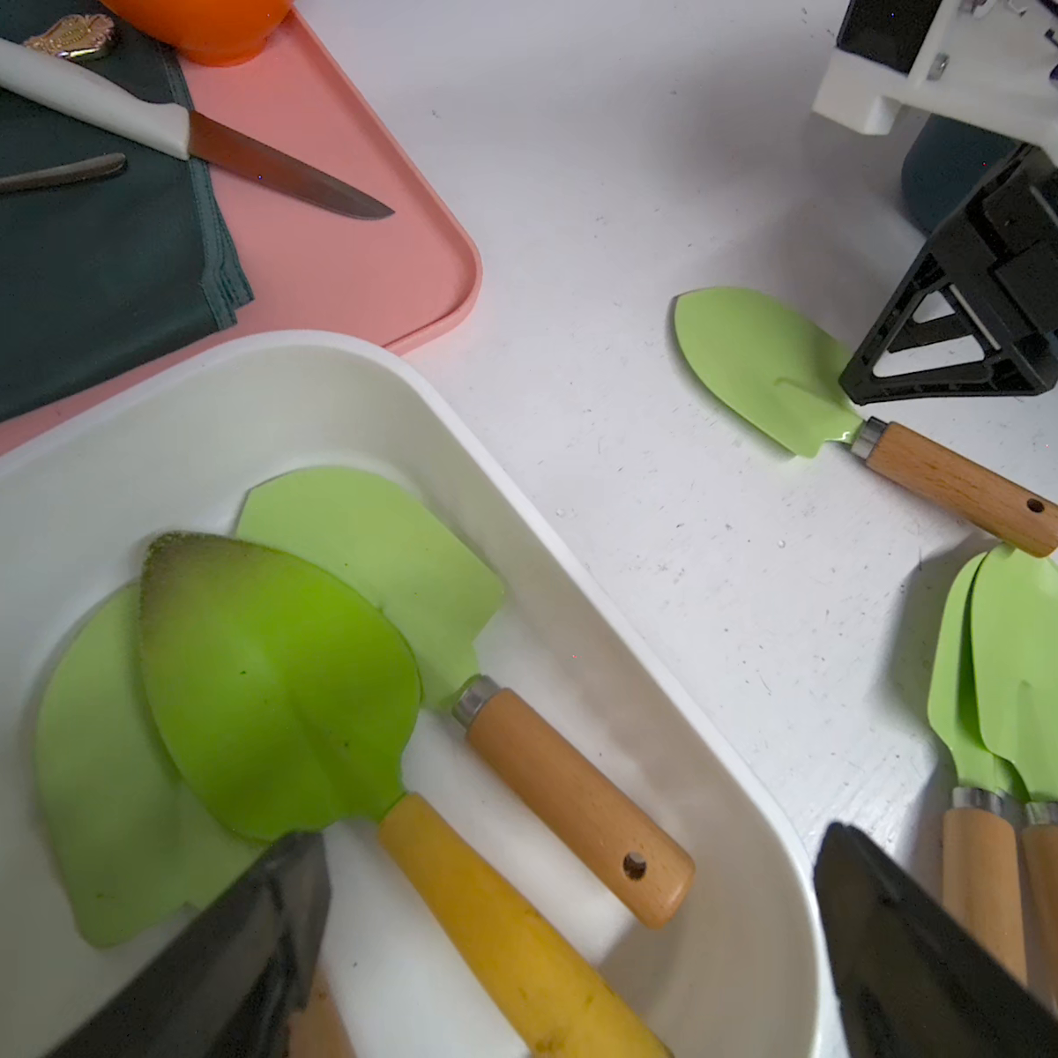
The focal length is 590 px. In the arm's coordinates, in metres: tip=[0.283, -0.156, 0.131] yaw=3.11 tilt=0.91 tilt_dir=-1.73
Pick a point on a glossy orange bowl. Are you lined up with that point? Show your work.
Glossy orange bowl: pixel (222, 46)
Where the gripper would land, going straight down: (517, 830)
Error right in the image ≈ -0.158 m
Error up in the image ≈ 0.323 m
Image right, in the arm's axes = (cos(yaw), sin(yaw)) = (cos(3.11), sin(3.11)) = (-1.000, 0.032)
Image up, in the arm's axes = (-sin(yaw), cos(yaw)) = (-0.032, -1.000)
Move = error right × image right + error up × image up = -0.158 × (-1.000, 0.032) + 0.323 × (-0.032, -1.000) = (0.148, -0.328) m
Goal = tip + move = (0.283, -0.156) + (0.148, -0.328) = (0.431, -0.484) m
Length of the move = √(0.148² + (-0.328)²) = 0.360 m
Lined up (within 0.02 m)? 0.360 ≥ 0.02, so no
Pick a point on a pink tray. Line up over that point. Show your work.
Pink tray: pixel (381, 280)
Where the gripper would land, going straight down: (517, 830)
Error right in the image ≈ -0.072 m
Error up in the image ≈ 0.214 m
Image right, in the arm's axes = (cos(yaw), sin(yaw)) = (cos(3.11), sin(3.11)) = (-1.000, 0.032)
Image up, in the arm's axes = (-sin(yaw), cos(yaw)) = (-0.032, -1.000)
Move = error right × image right + error up × image up = -0.072 × (-1.000, 0.032) + 0.214 × (-0.032, -1.000) = (0.065, -0.216) m
Goal = tip + move = (0.283, -0.156) + (0.065, -0.216) = (0.348, -0.372) m
Length of the move = √(0.065² + (-0.216)²) = 0.226 m
Lined up to begin with (within 0.02 m)? 0.226 ≥ 0.02, so no
